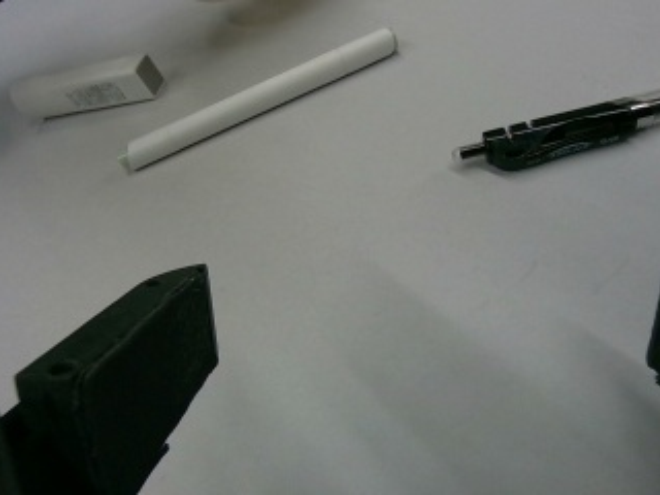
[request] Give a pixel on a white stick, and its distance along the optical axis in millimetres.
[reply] (265, 97), 213 millimeters
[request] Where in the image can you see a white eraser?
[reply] (85, 85)
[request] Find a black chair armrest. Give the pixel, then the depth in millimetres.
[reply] There isn't a black chair armrest in this view.
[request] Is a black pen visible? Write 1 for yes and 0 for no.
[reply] 1
